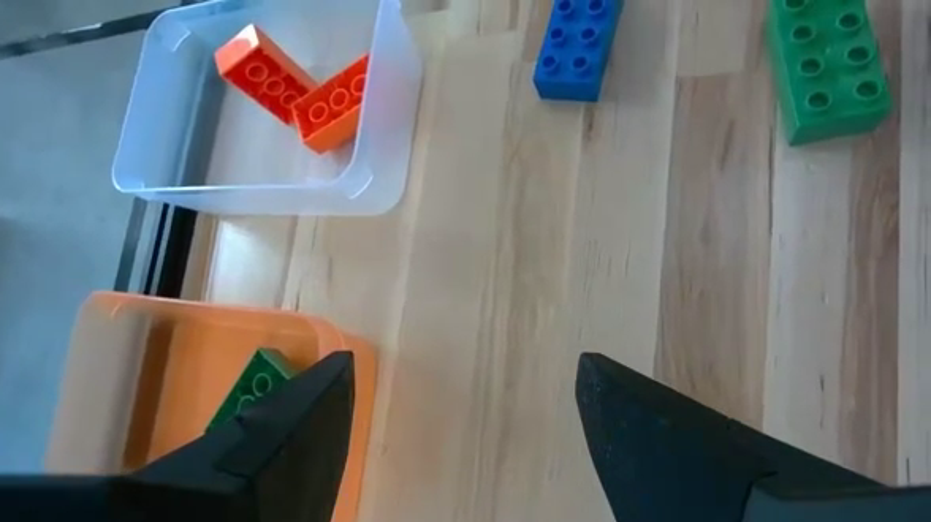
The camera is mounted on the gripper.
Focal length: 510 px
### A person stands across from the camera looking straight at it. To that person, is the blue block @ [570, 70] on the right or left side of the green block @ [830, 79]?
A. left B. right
B. right

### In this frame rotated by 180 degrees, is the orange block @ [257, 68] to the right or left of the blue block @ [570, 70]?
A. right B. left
A. right

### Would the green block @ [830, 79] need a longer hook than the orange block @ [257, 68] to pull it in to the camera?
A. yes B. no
B. no

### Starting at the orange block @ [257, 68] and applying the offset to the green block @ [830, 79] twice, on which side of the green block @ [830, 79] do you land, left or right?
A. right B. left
A. right

